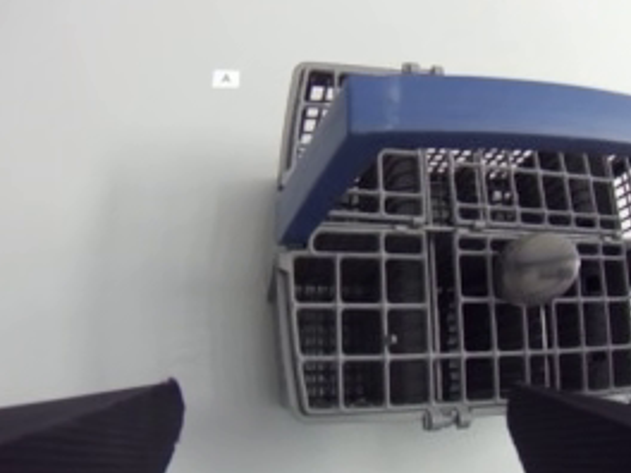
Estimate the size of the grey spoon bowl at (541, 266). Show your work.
Real size ≈ 2.8 cm
Opposite edges: (538, 232), (538, 304)
Apparent size = 304 − 232 = 72 px
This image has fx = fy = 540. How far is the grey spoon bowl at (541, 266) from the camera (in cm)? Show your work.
Distance from the camera = focal length × real size ÷ apparent size = 540 × 2.8 ÷ 72 = 21.0 cm
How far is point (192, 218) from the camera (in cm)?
32.0
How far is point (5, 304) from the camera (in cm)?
28.4
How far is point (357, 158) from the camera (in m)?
0.133
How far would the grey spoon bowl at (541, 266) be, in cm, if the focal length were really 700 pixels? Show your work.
Distance from the camera = focal length × real size ÷ apparent size = 700 × 2.8 ÷ 72 = 27.2 cm
